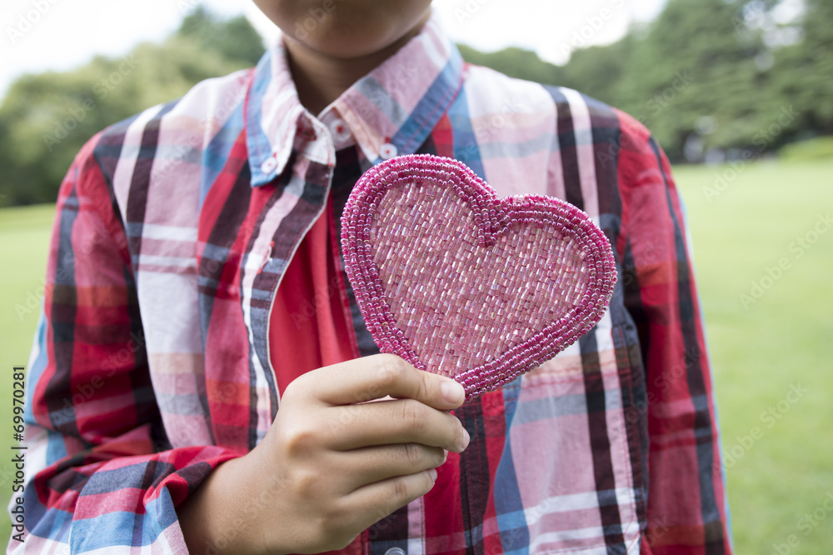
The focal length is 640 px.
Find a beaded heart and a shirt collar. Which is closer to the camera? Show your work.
Beaded heart: pixel (471, 272), depth ≈ 24.7 cm
Shirt collar: pixel (359, 107), depth ≈ 29.7 cm
Comparison: 24.7 < 29.7
Closer to the camera: beaded heart
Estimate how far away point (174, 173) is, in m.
0.316
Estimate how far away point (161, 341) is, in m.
0.309
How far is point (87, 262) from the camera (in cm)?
31.2
